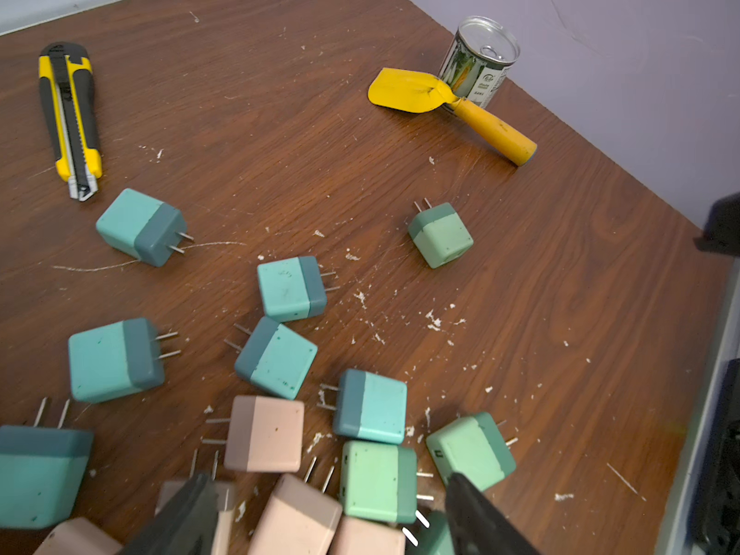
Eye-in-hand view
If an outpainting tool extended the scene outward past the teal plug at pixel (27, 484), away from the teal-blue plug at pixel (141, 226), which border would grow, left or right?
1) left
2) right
1
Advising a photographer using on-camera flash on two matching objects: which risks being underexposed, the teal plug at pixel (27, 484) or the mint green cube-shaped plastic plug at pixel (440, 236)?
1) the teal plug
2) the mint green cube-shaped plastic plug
2
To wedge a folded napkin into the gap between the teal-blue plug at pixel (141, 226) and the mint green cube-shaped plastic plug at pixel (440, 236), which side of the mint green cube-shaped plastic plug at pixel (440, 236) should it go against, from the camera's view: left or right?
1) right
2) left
2
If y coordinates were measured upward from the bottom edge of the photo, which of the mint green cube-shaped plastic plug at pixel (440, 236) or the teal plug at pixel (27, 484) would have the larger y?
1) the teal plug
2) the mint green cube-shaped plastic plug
2
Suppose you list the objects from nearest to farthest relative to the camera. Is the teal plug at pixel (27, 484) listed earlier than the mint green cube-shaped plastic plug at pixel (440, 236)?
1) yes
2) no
1
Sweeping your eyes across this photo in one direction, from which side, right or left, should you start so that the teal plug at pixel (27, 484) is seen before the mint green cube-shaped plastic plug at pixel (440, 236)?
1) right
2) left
2
